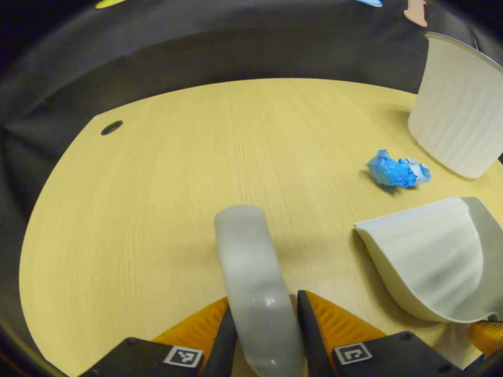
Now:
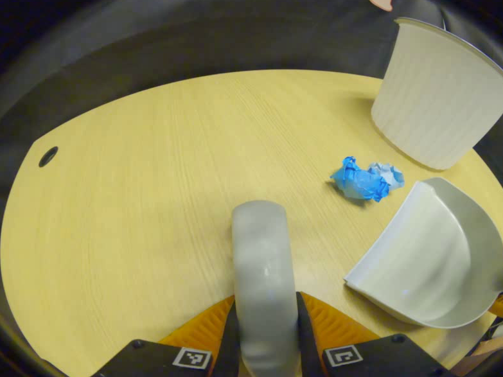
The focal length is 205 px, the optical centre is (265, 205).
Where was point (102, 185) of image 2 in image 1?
[164, 153]
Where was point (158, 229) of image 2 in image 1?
[213, 190]
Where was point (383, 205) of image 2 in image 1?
[410, 196]
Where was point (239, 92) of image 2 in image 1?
[292, 95]
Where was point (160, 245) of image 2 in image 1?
[213, 202]
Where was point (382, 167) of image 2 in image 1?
[411, 161]
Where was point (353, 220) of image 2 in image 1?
[383, 204]
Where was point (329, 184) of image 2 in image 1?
[364, 172]
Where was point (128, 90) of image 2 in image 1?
[190, 83]
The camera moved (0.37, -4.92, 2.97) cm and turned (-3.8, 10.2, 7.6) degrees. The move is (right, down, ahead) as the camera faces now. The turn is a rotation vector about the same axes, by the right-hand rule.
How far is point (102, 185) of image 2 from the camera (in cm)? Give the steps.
Same point in image 1: (164, 153)
Lens distortion: too large to triangulate
Estimated depth ~ 19.8 cm
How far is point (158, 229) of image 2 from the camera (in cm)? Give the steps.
Same point in image 1: (213, 190)
Lens distortion: too large to triangulate
Estimated depth ~ 17.9 cm
